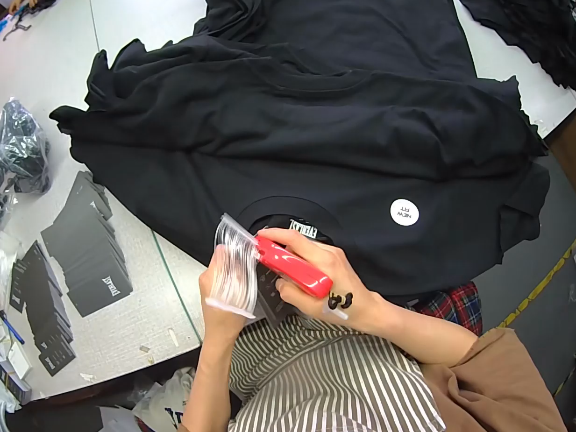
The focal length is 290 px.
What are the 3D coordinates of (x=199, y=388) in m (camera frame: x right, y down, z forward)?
(-0.110, 0.225, 0.314)

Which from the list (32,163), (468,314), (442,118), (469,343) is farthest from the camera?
(468,314)

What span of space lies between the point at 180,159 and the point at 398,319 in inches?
13.74

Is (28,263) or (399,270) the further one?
(28,263)

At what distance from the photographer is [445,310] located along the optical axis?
24.79 inches

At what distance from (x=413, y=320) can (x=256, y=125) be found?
12.64 inches

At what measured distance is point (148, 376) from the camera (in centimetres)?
111.2

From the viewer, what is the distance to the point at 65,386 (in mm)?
369

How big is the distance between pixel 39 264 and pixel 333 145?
0.59 m

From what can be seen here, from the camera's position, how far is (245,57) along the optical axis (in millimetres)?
390

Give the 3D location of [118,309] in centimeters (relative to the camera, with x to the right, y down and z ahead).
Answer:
(-28.2, 15.7, 40.4)

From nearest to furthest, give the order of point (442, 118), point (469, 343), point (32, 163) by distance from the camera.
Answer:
point (469, 343) → point (442, 118) → point (32, 163)

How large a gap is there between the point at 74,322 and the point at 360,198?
1.770 ft

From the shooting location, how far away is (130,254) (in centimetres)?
42.3

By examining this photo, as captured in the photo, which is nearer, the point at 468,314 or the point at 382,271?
the point at 382,271

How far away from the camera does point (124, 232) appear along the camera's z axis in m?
0.43

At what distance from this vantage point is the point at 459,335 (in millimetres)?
308

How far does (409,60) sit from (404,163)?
236mm

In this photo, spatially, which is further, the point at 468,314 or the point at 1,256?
the point at 468,314

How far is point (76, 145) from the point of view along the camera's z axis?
37.5 cm

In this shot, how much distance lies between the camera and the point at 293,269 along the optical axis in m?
0.28

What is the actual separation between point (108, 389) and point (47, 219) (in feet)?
3.83

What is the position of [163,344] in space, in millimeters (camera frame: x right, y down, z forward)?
(-193, 203, 391)
